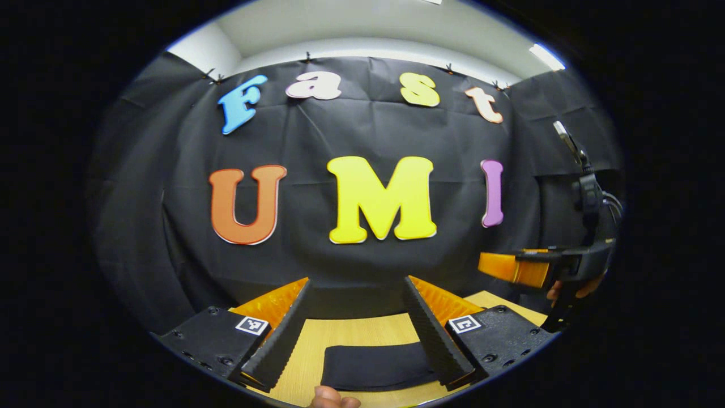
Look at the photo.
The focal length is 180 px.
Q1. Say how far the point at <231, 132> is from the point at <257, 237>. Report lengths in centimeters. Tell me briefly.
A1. Around 48.0 centimeters.

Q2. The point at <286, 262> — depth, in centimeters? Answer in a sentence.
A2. The point at <286, 262> sits about 48.2 centimeters away.

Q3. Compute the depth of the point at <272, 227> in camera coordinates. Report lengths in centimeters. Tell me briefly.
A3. 48.8 centimeters.

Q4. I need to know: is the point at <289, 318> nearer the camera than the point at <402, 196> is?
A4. yes

